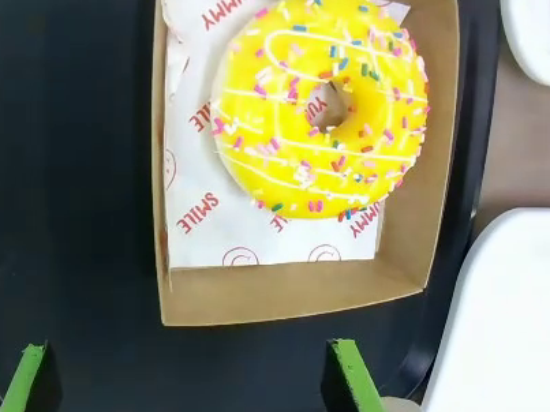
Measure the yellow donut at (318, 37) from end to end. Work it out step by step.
Physical size ≈ 9.2 cm
Edge pixels: (269, 6), (371, 204)
Apparent size = √((371 − 269)² + (204 − 6)²) = 223 px
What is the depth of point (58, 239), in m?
0.210
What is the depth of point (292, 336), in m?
0.256
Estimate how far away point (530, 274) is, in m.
0.296
